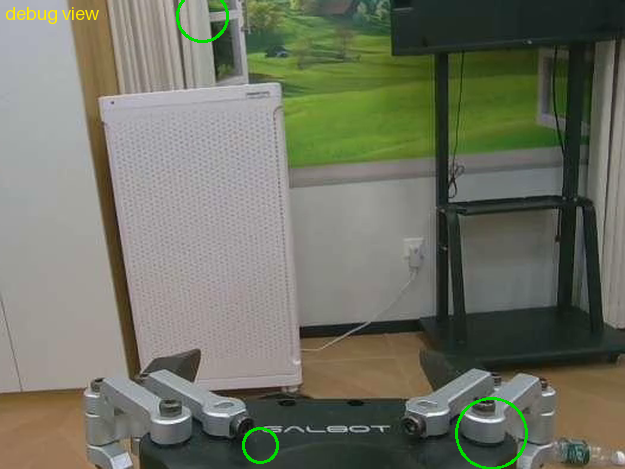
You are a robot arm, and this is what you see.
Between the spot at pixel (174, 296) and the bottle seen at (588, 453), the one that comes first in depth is the bottle seen at (588, 453).
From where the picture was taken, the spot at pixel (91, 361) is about 5.2 feet away.
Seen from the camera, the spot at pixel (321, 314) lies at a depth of 6.9 feet.
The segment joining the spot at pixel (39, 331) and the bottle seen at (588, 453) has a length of 5.6 feet.
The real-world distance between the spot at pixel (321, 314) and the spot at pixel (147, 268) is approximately 2.9 feet.
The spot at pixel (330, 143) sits 6.4 feet from the camera.
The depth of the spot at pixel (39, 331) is 5.1 feet.
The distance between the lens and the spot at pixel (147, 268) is 4.9 feet.
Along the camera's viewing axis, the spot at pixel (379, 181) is 6.6 feet out.
